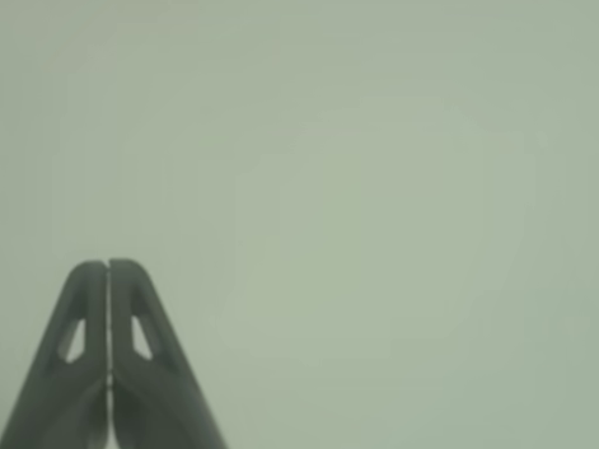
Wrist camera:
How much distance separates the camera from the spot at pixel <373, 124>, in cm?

Roughly 71 cm.

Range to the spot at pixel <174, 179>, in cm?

That's 70 cm.

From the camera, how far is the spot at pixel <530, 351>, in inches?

About 36 in.

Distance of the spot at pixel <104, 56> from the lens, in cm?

It's about 61 cm away.

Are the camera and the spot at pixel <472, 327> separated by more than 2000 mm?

no

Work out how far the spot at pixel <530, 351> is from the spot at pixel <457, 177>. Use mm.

Around 297 mm, point to point.

